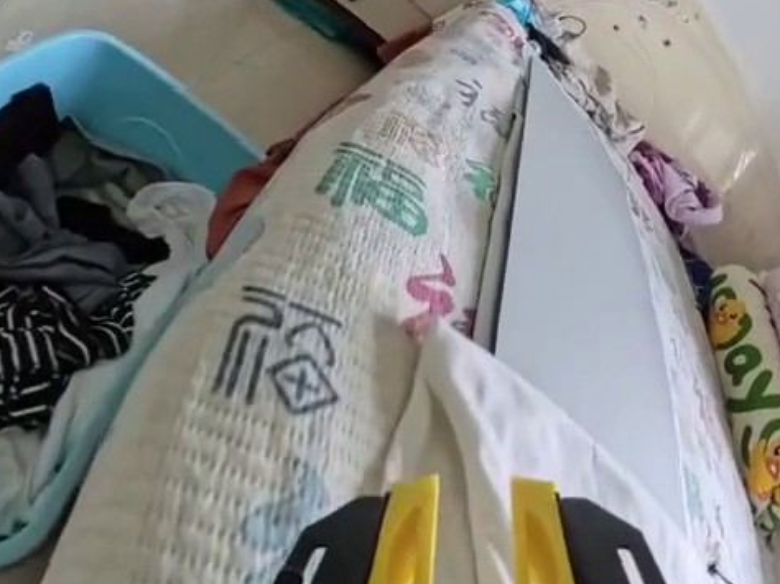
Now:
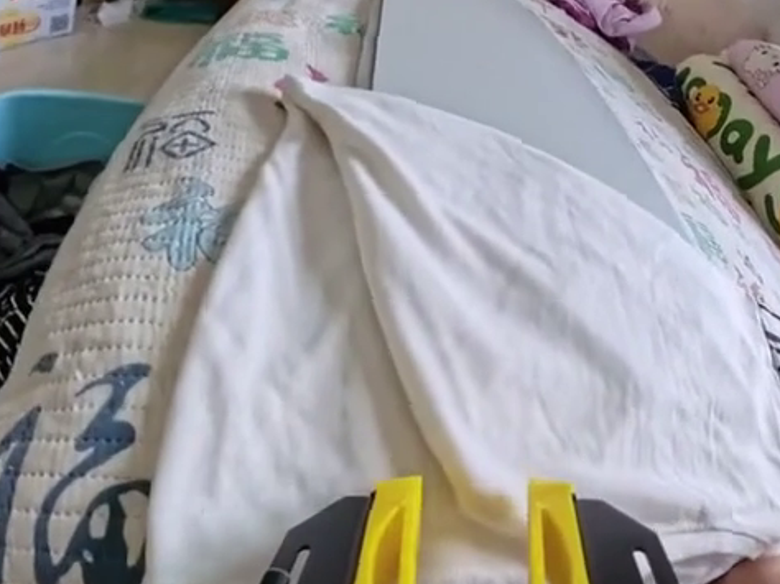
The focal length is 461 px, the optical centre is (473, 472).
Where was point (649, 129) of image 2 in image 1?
[678, 348]
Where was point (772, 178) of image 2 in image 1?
[759, 413]
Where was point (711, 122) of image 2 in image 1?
[725, 336]
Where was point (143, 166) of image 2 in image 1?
[245, 395]
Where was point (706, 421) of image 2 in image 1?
out of view
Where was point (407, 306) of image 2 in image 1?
out of view
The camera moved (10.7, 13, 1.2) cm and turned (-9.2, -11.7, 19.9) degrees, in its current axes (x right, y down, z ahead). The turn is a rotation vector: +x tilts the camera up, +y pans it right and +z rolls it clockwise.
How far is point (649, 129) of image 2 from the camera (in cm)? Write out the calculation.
In image 1: (678, 348)
Lens distortion: too large to triangulate
Depth ≈ 71.0 cm
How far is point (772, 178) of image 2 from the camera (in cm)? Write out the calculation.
In image 1: (759, 413)
Lens distortion: too large to triangulate
Depth ≈ 92.8 cm
